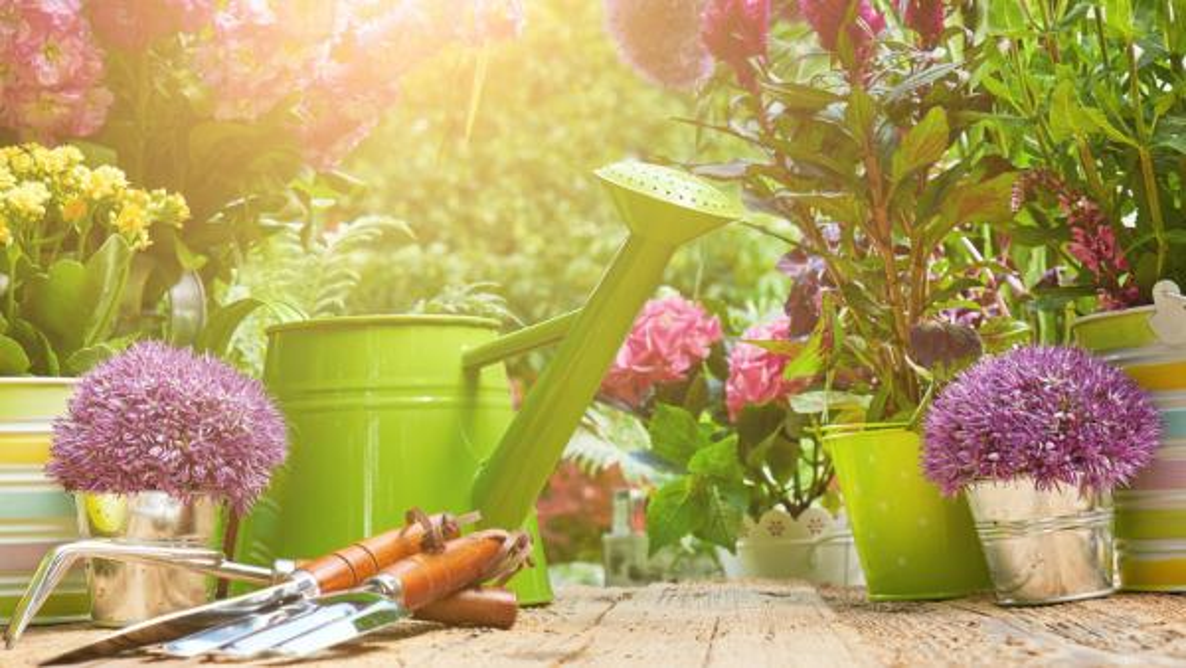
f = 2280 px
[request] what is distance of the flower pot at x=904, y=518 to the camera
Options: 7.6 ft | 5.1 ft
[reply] 5.1 ft
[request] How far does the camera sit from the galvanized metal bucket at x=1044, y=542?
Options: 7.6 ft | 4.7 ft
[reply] 4.7 ft
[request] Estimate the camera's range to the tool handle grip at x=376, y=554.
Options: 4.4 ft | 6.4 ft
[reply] 4.4 ft
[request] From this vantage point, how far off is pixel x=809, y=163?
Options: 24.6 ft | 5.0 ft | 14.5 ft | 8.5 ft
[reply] 5.0 ft
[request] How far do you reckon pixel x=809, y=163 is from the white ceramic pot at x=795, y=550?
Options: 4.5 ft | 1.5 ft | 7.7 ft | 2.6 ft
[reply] 1.5 ft
